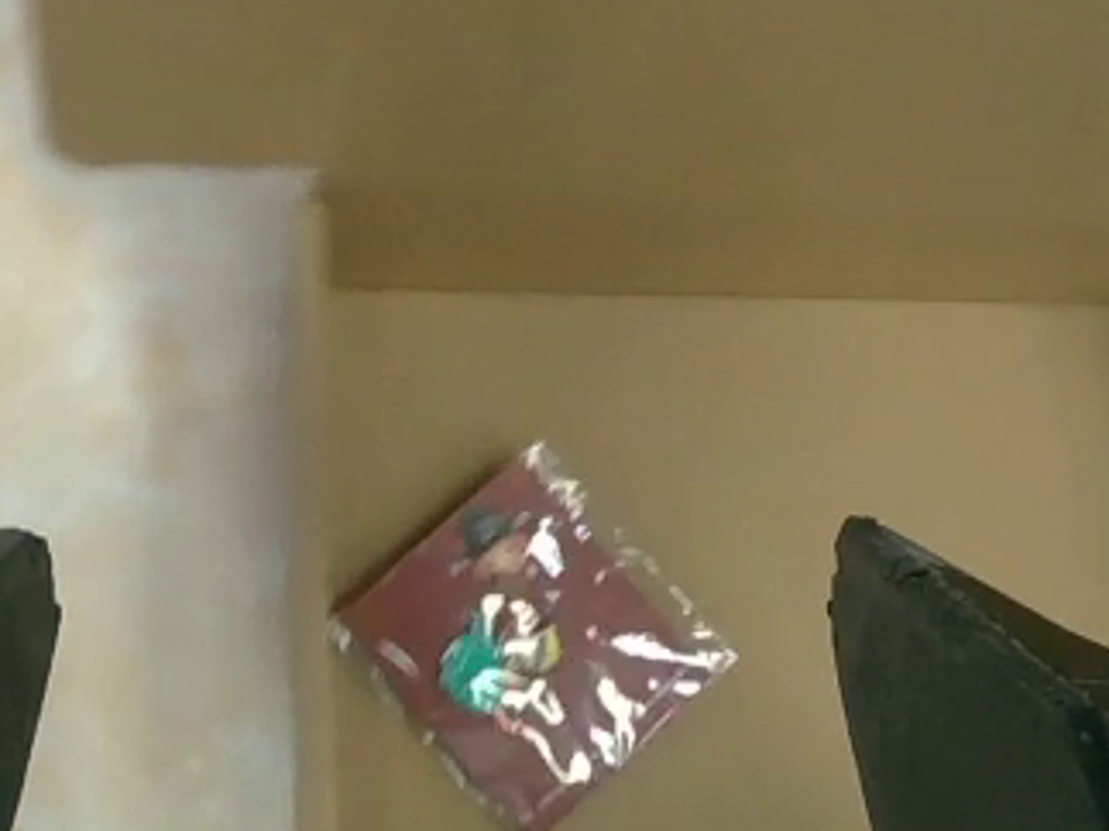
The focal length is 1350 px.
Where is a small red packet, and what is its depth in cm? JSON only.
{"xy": [533, 647], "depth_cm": 31.9}
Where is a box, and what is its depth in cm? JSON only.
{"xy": [856, 36], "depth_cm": 23.3}
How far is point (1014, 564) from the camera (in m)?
0.362
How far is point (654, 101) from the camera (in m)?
0.253
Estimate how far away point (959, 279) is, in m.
0.359
